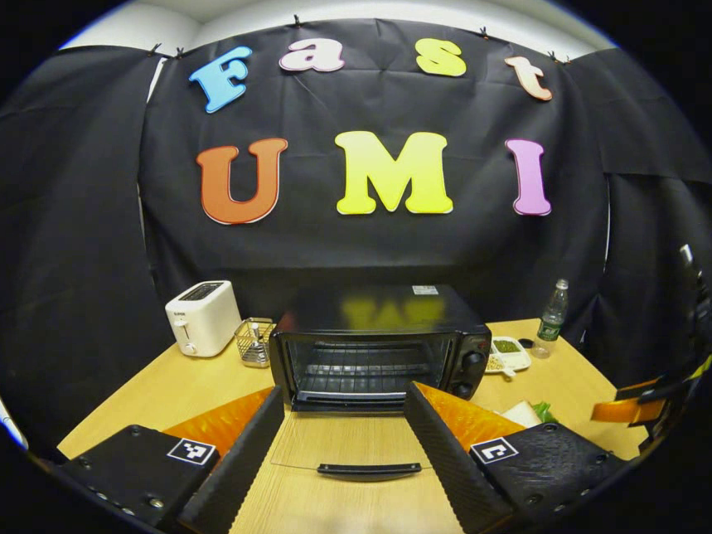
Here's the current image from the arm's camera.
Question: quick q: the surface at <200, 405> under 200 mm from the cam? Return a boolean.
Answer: false

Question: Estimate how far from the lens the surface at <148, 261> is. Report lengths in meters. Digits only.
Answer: 0.727

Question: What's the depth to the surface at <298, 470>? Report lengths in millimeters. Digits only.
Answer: 253

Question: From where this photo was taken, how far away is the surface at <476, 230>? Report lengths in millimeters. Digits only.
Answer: 699

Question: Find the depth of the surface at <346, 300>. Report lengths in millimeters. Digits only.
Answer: 433

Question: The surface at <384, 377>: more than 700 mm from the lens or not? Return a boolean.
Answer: false

